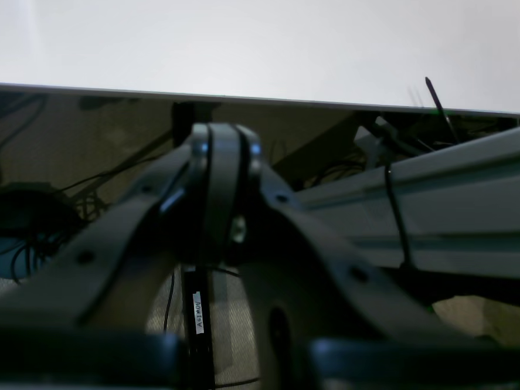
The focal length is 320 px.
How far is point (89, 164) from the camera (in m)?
0.91
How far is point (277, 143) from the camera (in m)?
1.02
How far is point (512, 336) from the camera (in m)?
1.13
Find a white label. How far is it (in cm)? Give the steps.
Location: (197, 295)
Edge pixels: (196, 293), (200, 333)
Size in pixels = √((200 - 196)² + (333 - 293)²) = 40 px
True size ≈ 10.4 cm
Depth = focal length × true size / size in pixels = 320 × 10.4 / 40 = 83.2 cm
